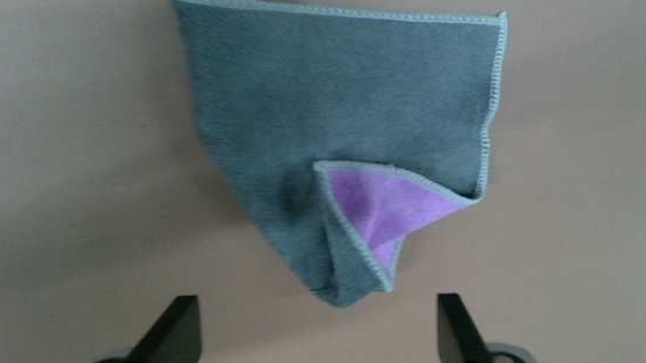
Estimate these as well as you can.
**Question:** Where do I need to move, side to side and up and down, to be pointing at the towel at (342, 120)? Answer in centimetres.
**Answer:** right by 0.8; up by 5.9

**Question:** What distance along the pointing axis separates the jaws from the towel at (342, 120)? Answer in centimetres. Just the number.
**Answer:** 10.5

